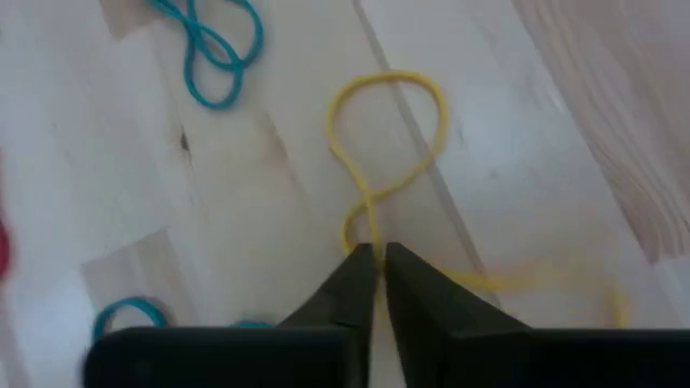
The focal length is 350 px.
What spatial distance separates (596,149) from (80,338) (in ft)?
0.616

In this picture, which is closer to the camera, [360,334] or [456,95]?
[360,334]

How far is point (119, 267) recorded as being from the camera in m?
0.128

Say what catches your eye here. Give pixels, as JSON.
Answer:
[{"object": "yellow rubber band", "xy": [380, 140]}]

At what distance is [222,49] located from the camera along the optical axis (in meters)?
0.126

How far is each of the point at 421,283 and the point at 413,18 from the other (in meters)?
0.088

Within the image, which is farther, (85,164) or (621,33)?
(85,164)

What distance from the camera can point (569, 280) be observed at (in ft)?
0.342

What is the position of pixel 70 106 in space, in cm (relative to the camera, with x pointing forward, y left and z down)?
(13.5, 10.7, -3.5)

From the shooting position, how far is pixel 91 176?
0.433 ft

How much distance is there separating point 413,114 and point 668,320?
95mm

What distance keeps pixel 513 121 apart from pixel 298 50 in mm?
75

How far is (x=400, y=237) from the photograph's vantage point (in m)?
0.113

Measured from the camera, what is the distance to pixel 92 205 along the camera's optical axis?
0.431 ft

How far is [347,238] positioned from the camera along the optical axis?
0.116 meters

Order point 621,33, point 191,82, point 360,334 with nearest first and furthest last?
point 360,334 → point 621,33 → point 191,82

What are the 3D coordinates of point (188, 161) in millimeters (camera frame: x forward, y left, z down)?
(126, 57, -13)

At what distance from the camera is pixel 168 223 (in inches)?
4.96
